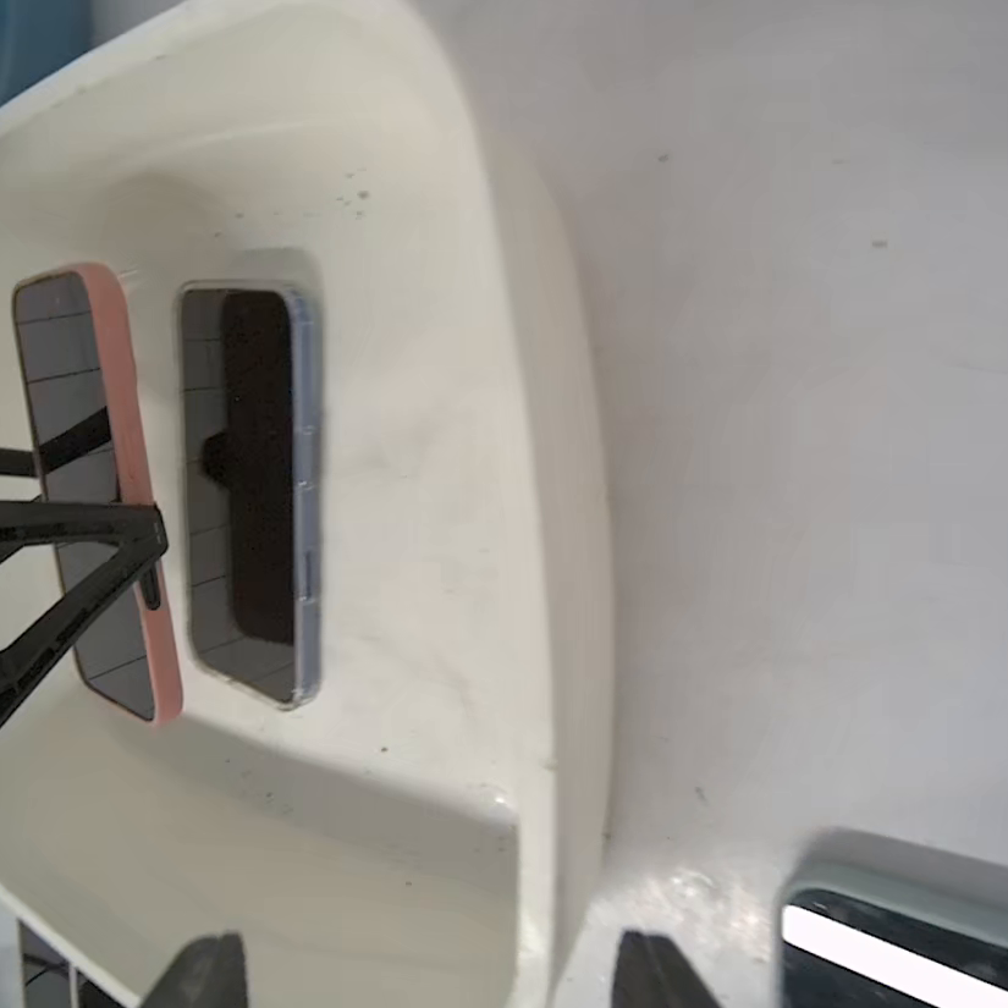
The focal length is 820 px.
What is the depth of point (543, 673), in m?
0.158
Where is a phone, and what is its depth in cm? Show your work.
Position in the image: (252, 342)
Endpoints: (248, 285), (256, 690)
Size in the image = √((256 − 248)² + (690 − 285)²) = 405 px
True size ≈ 14.5 cm
Depth = focal length × true size / size in the image = 820 × 14.5 / 405 = 29.4 cm
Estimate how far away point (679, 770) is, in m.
0.226
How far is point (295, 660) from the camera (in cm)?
30.9
